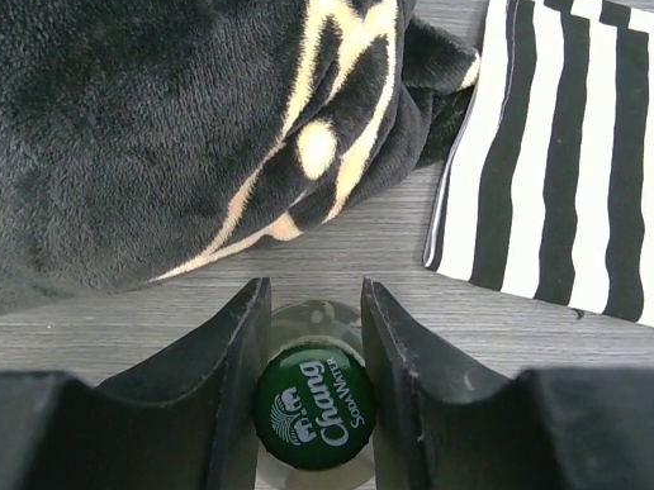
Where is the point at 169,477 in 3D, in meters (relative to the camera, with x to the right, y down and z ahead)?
(-0.019, 0.028, 0.061)

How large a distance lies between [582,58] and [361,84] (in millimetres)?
188

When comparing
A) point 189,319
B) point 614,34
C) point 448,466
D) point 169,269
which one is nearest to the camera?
point 448,466

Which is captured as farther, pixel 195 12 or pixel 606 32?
pixel 606 32

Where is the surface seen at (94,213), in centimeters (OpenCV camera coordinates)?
(-6.6, -0.9, 14.1)

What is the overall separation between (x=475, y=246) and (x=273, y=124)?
0.517 feet

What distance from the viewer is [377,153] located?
0.812 feet

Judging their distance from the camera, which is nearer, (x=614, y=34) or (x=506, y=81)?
(x=506, y=81)

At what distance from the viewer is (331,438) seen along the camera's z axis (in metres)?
0.107

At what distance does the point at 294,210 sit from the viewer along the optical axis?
22.9 cm

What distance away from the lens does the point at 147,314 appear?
277 millimetres

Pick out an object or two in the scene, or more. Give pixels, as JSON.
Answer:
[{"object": "Chang soda water bottle", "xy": [314, 414]}]

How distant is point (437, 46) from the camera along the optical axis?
269 mm

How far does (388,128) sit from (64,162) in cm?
15.5

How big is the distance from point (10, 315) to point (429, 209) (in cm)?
24.6

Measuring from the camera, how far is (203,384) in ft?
0.244

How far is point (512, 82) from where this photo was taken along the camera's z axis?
0.296m

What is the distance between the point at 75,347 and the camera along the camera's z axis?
10.73 inches
